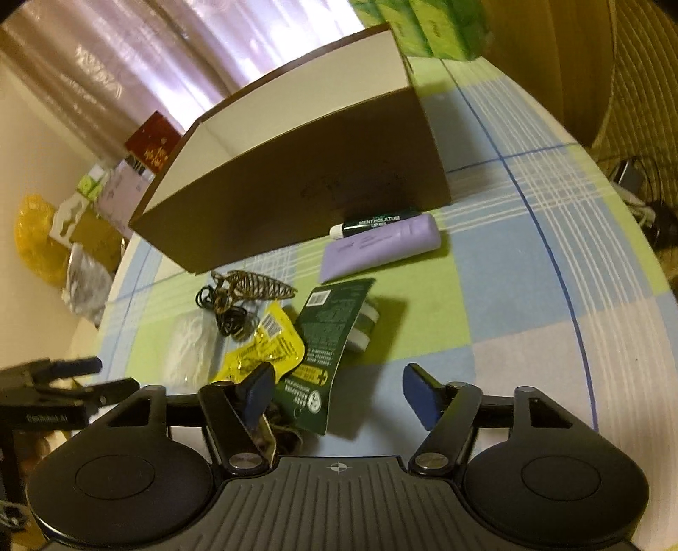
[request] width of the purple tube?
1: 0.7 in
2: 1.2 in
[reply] 2
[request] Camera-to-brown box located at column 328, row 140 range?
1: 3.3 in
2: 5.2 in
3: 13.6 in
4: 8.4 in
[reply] 4
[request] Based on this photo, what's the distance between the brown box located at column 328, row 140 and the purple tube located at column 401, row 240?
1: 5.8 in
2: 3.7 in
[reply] 2
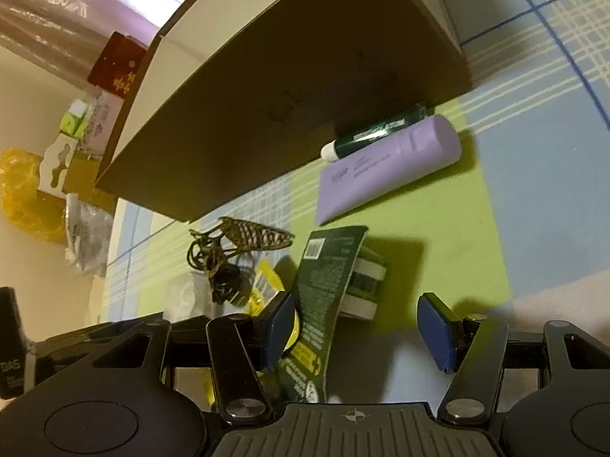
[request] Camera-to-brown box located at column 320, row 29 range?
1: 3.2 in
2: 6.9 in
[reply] 2
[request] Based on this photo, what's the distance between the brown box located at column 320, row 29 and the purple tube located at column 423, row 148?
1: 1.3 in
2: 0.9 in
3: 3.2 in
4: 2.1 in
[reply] 3
